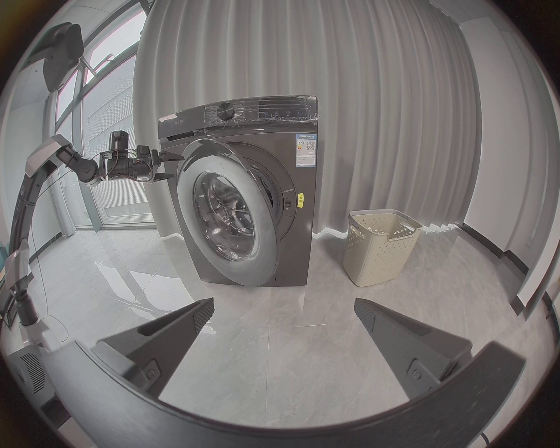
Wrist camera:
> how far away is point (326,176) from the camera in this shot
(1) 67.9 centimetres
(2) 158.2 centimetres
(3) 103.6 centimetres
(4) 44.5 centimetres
3
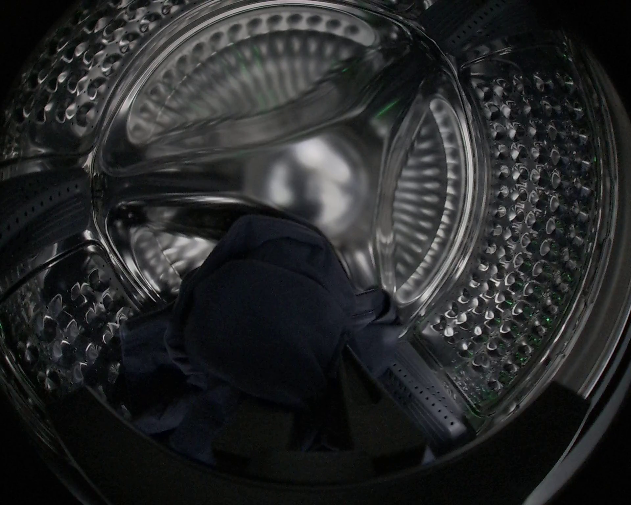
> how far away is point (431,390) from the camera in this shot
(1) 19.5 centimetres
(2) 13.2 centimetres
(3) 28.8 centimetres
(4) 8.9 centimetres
2
